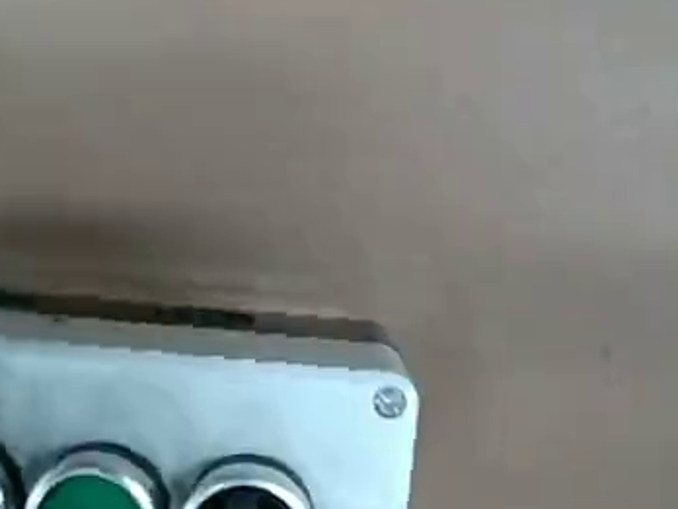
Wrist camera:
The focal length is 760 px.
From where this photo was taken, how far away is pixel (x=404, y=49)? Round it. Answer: About 9 inches.
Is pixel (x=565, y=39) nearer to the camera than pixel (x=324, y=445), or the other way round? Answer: Pixel (x=324, y=445).
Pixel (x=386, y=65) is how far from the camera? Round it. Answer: About 9 inches.
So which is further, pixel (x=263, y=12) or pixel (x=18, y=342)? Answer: Pixel (x=263, y=12).
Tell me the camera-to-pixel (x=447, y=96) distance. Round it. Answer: About 9 inches.
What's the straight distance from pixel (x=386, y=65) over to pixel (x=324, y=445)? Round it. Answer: About 4 inches.
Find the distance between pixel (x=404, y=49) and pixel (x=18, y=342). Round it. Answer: About 5 inches.
